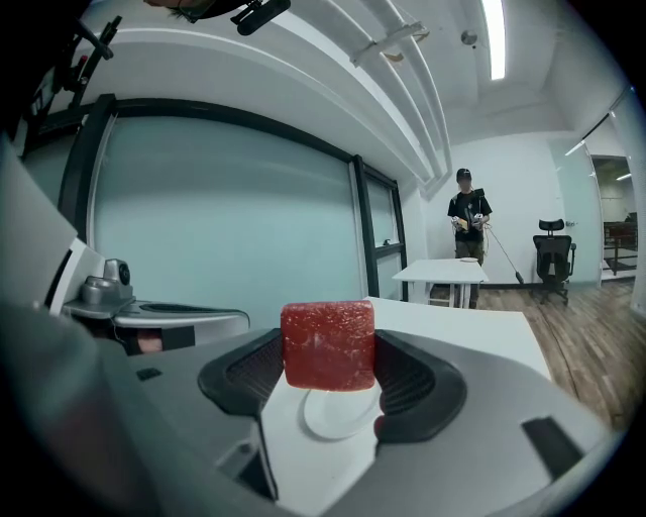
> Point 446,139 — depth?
About 44 in.
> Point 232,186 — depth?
About 24 in.
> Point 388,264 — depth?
About 69 in.
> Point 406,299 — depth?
About 82 in.
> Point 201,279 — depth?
About 21 in.
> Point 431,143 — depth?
About 49 in.
